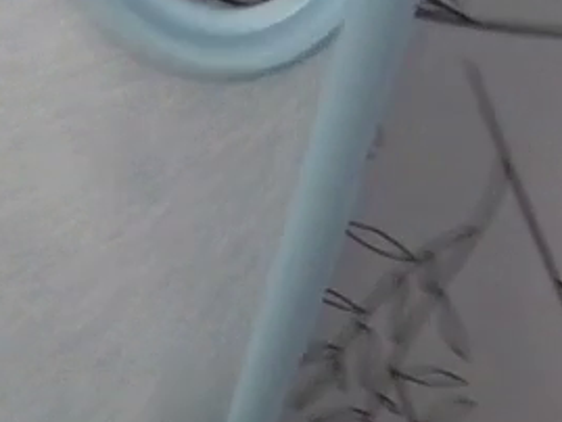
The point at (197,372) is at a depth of 10 centimeters.
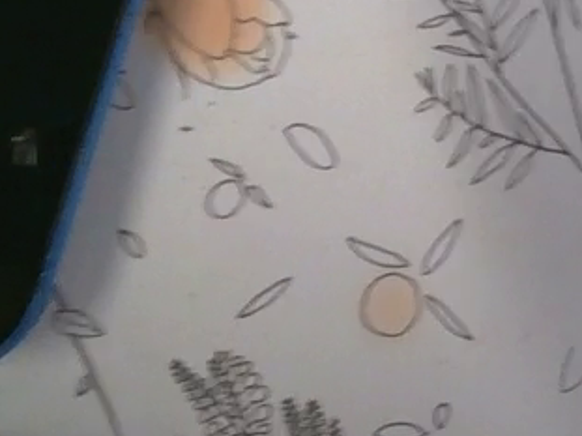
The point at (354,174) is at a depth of 11 centimeters.
